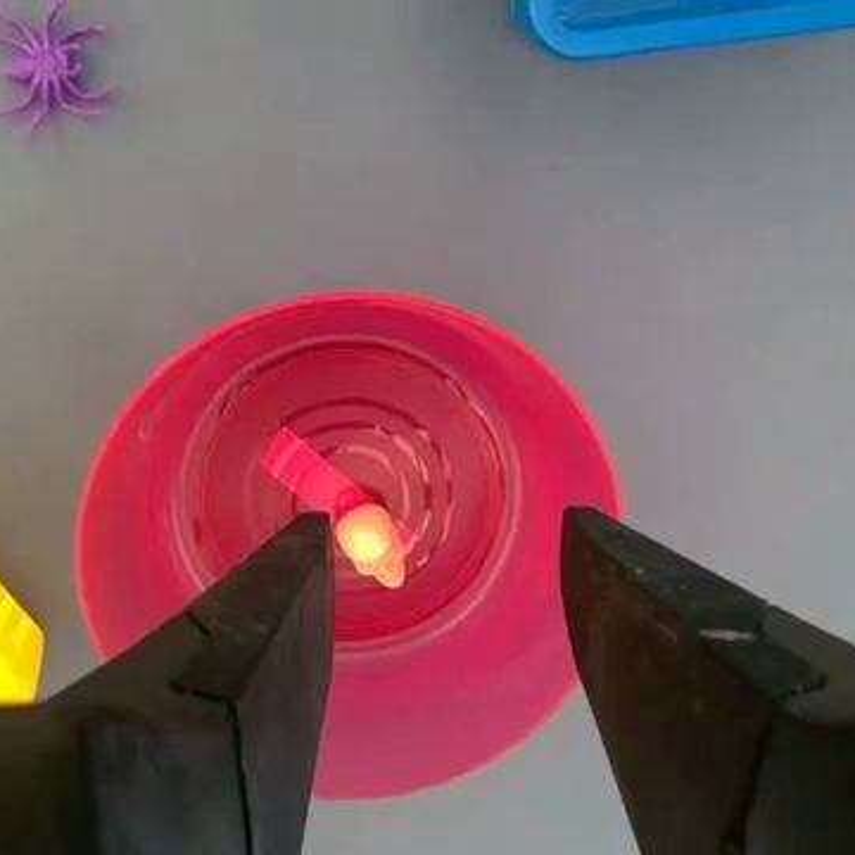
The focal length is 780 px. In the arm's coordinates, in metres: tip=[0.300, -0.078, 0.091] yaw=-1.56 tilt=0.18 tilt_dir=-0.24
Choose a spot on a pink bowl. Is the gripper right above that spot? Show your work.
Pink bowl: pixel (412, 393)
Where the gripper would land: (394, 426)
Offset right in the picture ≈ 0.004 m
Offset up in the picture ≈ 0.009 m
Picture right, in the arm's axes = (cos(yaw), sin(yaw)) = (cos(-1.56), sin(-1.56)) = (0.011, -1.000)
Picture up, in the arm's axes = (-sin(yaw), cos(yaw)) = (1.000, 0.011)
Move = offset right × picture right + offset up × picture up = 0.004 × (0.011, -1.000) + 0.009 × (1.000, 0.011) = (0.009, -0.004) m
New position = tip + move = (0.300, -0.078) + (0.009, -0.004) = (0.309, -0.082) m
Length of the move = √(0.009² + (-0.004)²) = 0.010 m
Lined up (within 0.02 m)? 0.010 < 0.02, so yes
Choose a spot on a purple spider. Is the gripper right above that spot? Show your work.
Purple spider: pixel (43, 67)
Where the gripper would land: (394, 426)
Offset right in the picture ≈ -0.082 m
Offset up in the picture ≈ 0.086 m
Picture right, in the arm's axes = (cos(yaw), sin(yaw)) = (cos(-1.56), sin(-1.56)) = (0.011, -1.000)
Picture up, in the arm's axes = (-sin(yaw), cos(yaw)) = (1.000, 0.011)
Move = offset right × picture right + offset up × picture up = -0.082 × (0.011, -1.000) + 0.086 × (1.000, 0.011) = (0.085, 0.083) m
New position = tip + move = (0.300, -0.078) + (0.085, 0.083) = (0.385, 0.005) m
Length of the move = √(0.085² + 0.083²) = 0.119 m
Lined up (within 0.02 m)? 0.119 ≥ 0.02, so no
